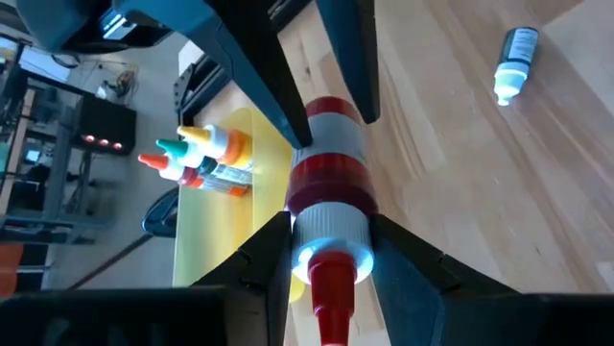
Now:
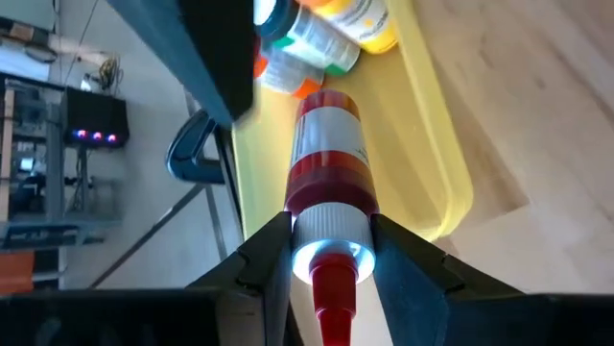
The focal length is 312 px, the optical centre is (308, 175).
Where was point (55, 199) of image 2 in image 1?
[54, 198]
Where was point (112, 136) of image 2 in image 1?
[118, 144]
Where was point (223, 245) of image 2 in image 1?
hidden
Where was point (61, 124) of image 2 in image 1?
[72, 128]
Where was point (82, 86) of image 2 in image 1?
[99, 92]
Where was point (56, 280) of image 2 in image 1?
[41, 274]
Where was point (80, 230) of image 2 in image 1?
[73, 228]
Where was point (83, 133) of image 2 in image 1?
[92, 138]
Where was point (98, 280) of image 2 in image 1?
[82, 280]
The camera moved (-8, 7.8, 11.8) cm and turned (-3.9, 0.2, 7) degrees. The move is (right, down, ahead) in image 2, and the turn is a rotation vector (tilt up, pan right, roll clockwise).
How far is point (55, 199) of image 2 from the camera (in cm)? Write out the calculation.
In image 1: (54, 198)
Lens distortion: small
With the camera's turn undone = (54, 198) rotated by (3.9, -0.2, -7) degrees = (57, 208)
Shift in y = 208 - 199 = 9 px, too small to triangulate
Estimated depth: about 253.7 cm
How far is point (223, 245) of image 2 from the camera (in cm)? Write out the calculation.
In image 1: hidden, so can't triangulate
Estimated depth: about 178.3 cm
